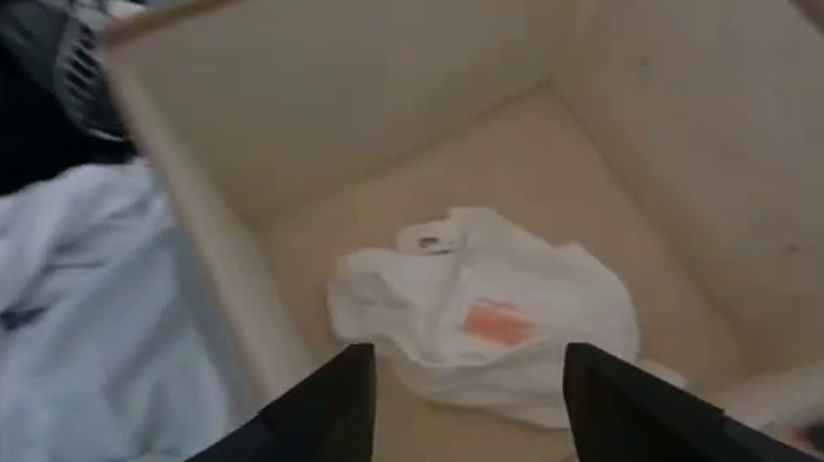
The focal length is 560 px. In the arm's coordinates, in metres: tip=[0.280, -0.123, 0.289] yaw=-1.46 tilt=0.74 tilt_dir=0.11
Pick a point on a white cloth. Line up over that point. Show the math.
White cloth: at (489, 310)
Spot straight below the gripper: (433, 457)
Offset right in the picture ≈ 0.035 m
Offset up in the picture ≈ 0.088 m
Picture right, in the arm's axes = (cos(yaw), sin(yaw)) = (cos(-1.46), sin(-1.46)) = (0.111, -0.994)
Picture up, in the arm's axes = (-sin(yaw), cos(yaw)) = (0.994, 0.111)
Move = offset right × picture right + offset up × picture up = 0.035 × (0.111, -0.994) + 0.088 × (0.994, 0.111) = (0.091, -0.025) m
New position = tip + move = (0.280, -0.123) + (0.091, -0.025) = (0.371, -0.148) m
Length of the move = √(0.091² + (-0.025)²) = 0.094 m
Lined up to begin with (within 0.02 m)? 0.094 ≥ 0.02, so no
